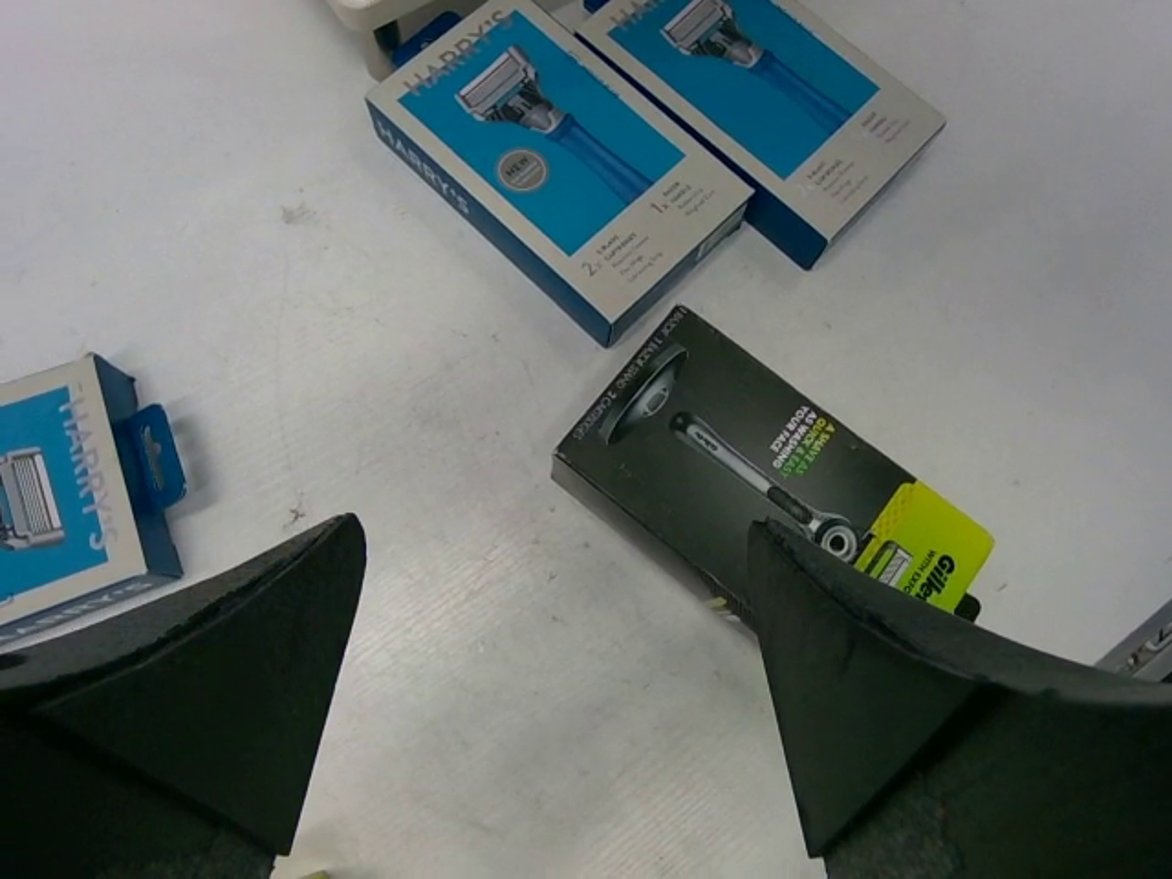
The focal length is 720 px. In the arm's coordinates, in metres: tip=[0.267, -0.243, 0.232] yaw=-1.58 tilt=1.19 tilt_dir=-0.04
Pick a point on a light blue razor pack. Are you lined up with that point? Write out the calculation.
Light blue razor pack: pixel (575, 174)
Where the gripper would land if lowered vertically: (548, 611)
Gap right in the image ≈ 0.009 m
Gap up in the image ≈ 0.222 m
Image right, in the arm's axes = (cos(yaw), sin(yaw)) = (cos(-1.58), sin(-1.58)) = (-0.009, -1.000)
Image up, in the arm's axes = (-sin(yaw), cos(yaw)) = (1.000, -0.009)
Move = gap right · image right + gap up · image up = 0.009 · (-0.009, -1.000) + 0.222 · (1.000, -0.009) = (0.222, -0.011) m
Target = tip + move = (0.267, -0.243) + (0.222, -0.011) = (0.489, -0.254) m
Length of the move = √(0.222² + (-0.011)²) = 0.222 m
Lined up (within 0.02 m)? 0.222 ≥ 0.02, so no
